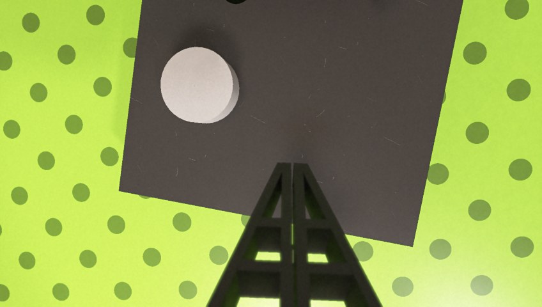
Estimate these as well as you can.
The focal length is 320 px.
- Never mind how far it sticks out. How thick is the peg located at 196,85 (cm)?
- 4.3 cm
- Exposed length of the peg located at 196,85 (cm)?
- 1.8 cm
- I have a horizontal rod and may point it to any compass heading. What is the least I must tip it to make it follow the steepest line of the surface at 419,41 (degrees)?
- 0 degrees
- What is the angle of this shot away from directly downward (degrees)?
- 7 degrees
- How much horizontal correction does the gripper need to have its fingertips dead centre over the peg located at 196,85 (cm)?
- 7.1 cm
